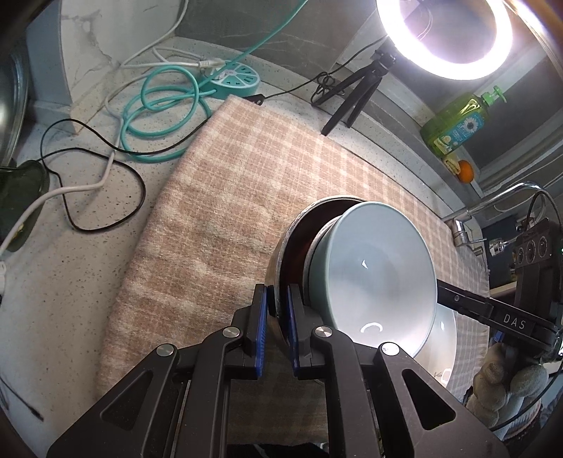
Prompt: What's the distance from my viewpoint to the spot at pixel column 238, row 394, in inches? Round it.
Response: roughly 6 inches

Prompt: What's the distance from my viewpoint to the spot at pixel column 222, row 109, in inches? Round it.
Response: roughly 10 inches

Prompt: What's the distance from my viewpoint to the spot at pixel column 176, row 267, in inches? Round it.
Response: roughly 7 inches

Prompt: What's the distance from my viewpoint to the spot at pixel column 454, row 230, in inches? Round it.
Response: roughly 16 inches

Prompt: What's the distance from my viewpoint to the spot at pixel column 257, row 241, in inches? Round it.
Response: roughly 9 inches

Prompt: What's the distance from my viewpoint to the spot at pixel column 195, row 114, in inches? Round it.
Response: roughly 11 inches

